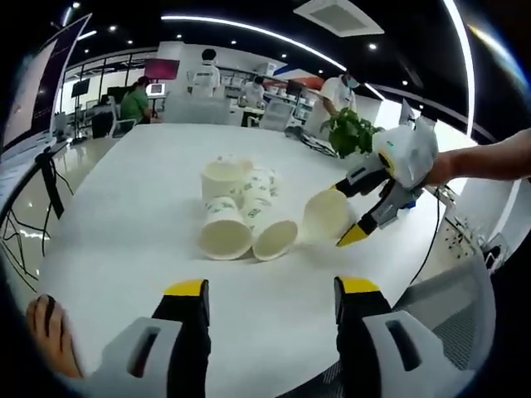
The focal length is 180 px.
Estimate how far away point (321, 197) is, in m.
0.24
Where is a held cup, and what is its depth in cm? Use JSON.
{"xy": [325, 215], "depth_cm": 23.5}
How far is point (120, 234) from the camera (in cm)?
20.9
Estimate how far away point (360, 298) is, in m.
0.08
